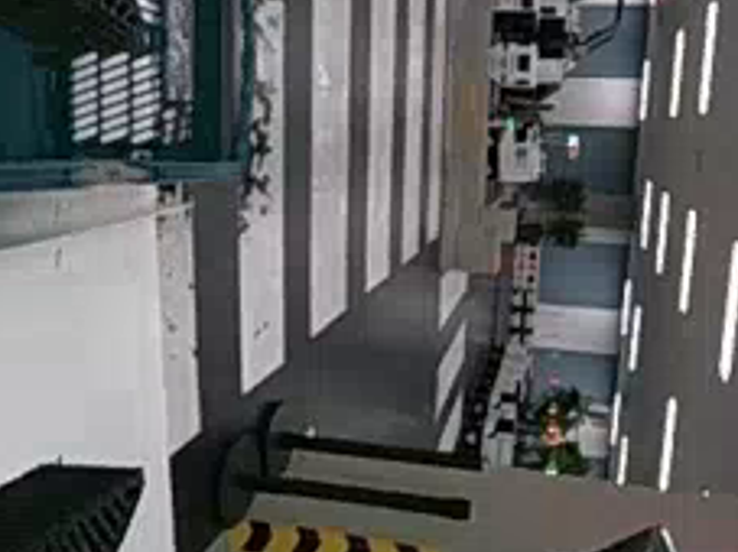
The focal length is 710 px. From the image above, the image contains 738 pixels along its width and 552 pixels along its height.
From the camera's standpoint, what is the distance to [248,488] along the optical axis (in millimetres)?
2621

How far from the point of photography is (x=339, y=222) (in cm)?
369.4

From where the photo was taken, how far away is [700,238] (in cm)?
769.3

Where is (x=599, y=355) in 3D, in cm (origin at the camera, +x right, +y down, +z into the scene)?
(475.8, 163.8, 1428.9)

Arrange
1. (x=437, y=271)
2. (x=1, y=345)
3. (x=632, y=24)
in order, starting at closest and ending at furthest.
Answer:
(x=1, y=345) < (x=437, y=271) < (x=632, y=24)

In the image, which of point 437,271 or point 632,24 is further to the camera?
point 632,24

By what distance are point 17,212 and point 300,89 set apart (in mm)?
2610

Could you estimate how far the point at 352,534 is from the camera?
8.559 feet

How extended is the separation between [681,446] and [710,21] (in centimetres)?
493.5

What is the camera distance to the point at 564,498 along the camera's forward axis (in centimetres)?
291.5

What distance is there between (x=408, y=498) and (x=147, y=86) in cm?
215.6

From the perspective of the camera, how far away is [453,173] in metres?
6.89

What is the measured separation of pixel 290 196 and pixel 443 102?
364.5 centimetres

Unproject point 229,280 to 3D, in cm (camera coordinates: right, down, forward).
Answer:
(-49.3, 1.6, 255.0)

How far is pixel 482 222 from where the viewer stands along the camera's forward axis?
776.0cm

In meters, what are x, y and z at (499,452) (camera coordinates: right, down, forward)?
(1.823, 2.467, 9.795)

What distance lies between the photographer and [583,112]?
1407.9cm

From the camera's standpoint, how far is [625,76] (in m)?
13.71

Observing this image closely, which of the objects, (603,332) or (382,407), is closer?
(382,407)

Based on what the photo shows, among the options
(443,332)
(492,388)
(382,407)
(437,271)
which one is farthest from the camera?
(492,388)

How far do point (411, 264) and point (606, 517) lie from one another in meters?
3.01

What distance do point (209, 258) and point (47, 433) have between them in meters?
1.85

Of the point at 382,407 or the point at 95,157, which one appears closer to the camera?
the point at 95,157
